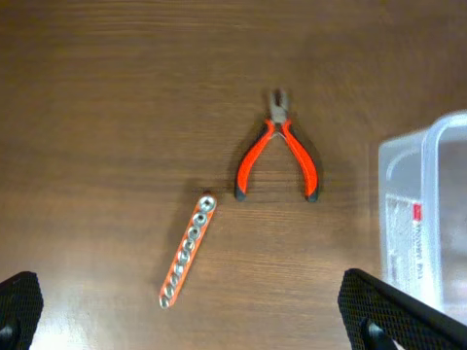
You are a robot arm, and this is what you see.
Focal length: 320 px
[INFO] the container located at x=458, y=243 lateral displacement relative to the gripper: right: 0.25 m
[INFO] approach-axis distance from fingertips to the container located at x=458, y=243: 0.17 m
